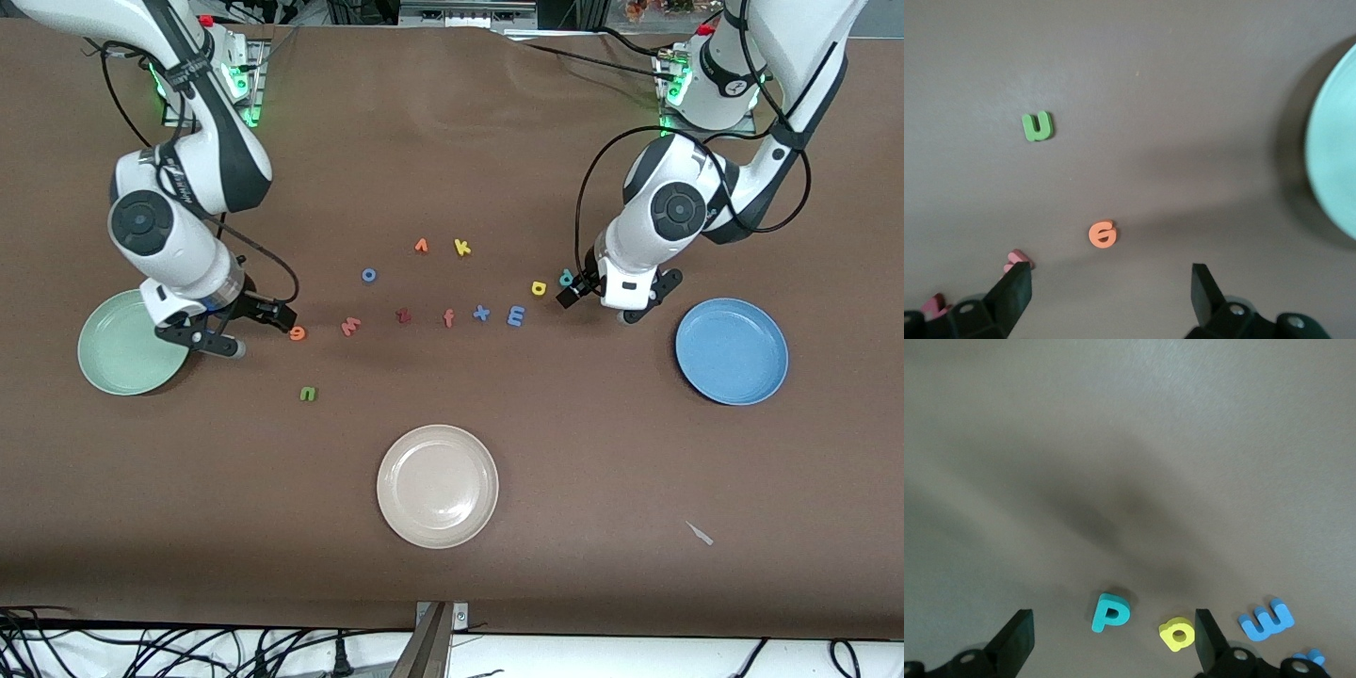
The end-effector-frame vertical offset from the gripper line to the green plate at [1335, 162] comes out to 5.9 cm up.
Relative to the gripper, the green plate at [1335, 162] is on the right.
